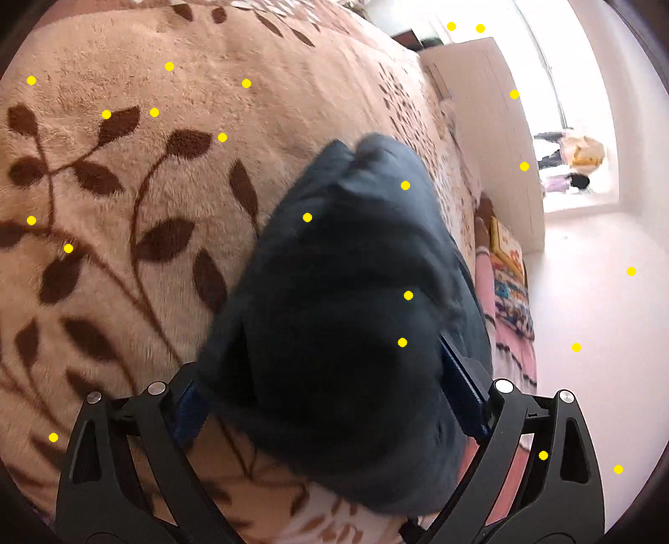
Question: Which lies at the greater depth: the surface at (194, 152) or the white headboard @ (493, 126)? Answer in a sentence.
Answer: Of the surface at (194, 152) and the white headboard @ (493, 126), the one with the larger depth is the white headboard @ (493, 126).

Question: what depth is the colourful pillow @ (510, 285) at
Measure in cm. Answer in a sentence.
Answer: Measured from the camera, the colourful pillow @ (510, 285) is 102.3cm away.

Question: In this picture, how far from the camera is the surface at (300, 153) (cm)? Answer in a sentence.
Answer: The distance from the camera to the surface at (300, 153) is 16.1cm.

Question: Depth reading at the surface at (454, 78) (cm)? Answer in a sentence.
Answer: Along the camera's viewing axis, the surface at (454, 78) is 117.3cm out.

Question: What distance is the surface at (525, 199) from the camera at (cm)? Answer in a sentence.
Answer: In this image, the depth of the surface at (525, 199) is roughly 148.2cm.

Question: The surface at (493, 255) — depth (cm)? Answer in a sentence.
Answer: The surface at (493, 255) is at a depth of 116.2cm.

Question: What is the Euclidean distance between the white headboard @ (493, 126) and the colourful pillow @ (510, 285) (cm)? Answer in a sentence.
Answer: In the real scene, the white headboard @ (493, 126) and the colourful pillow @ (510, 285) are separated by 108.7cm, point to point.

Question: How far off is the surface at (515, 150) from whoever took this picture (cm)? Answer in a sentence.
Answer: The distance between the lens and the surface at (515, 150) is 129.6cm.

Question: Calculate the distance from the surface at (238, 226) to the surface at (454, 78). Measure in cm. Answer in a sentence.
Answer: A string stretched from the surface at (238, 226) to the surface at (454, 78) would measure 182.7cm.

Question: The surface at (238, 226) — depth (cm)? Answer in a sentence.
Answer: The distance between the lens and the surface at (238, 226) is 11.8cm.

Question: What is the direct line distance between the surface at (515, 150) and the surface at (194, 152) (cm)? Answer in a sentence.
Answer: The Euclidean distance from the surface at (515, 150) to the surface at (194, 152) measures 196.5cm.

